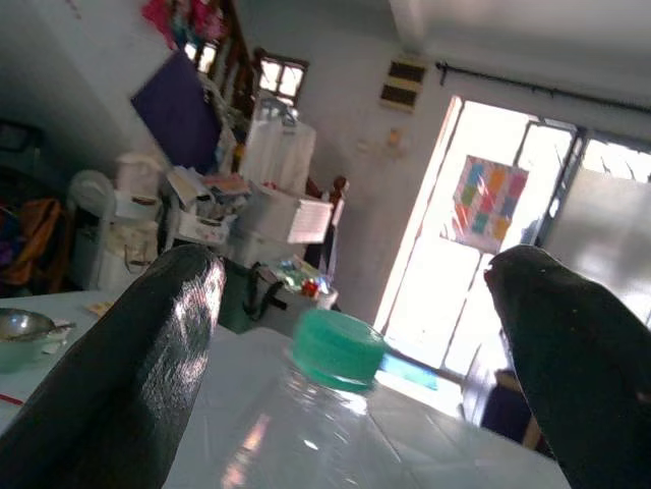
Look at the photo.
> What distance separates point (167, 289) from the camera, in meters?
About 0.072 meters
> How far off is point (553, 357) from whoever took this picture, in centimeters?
About 7.2 centimeters
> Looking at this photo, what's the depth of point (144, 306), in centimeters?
About 6.7 centimeters
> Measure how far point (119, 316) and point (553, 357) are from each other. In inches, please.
About 2.9 inches
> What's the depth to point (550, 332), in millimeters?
About 73 millimeters
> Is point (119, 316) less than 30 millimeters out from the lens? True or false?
False
